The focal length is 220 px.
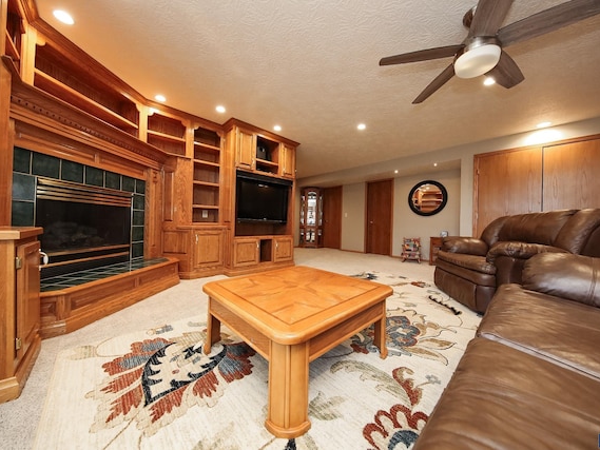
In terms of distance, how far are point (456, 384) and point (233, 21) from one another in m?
2.42

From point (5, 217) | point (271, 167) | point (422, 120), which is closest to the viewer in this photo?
point (5, 217)

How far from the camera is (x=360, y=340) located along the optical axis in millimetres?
1546

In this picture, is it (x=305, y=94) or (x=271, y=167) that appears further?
(x=271, y=167)

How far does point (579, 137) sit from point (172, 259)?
5.79 m

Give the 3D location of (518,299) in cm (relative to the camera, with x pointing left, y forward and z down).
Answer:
(-109, 108, 37)

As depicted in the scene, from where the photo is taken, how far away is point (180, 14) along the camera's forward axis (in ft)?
5.46

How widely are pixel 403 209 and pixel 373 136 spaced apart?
2.48 meters

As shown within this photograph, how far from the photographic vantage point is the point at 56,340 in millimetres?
1557

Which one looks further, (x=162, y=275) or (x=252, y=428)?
(x=162, y=275)

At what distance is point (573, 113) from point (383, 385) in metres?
4.22

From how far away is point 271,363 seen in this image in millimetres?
886

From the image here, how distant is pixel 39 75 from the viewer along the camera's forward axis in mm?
1955

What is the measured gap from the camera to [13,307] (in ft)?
3.52

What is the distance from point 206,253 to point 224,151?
63.5 inches

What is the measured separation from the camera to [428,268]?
4.30 metres

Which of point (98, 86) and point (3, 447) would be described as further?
point (98, 86)

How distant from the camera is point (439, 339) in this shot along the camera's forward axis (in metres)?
1.57

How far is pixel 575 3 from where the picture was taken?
111cm

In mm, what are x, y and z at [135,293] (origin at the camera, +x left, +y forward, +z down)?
(1600, 2263, 673)

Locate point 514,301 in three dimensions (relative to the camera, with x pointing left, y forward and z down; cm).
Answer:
(-105, 106, 38)

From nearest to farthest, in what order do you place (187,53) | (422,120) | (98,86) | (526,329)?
(526,329) < (187,53) < (98,86) < (422,120)

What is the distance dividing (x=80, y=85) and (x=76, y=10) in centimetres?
106
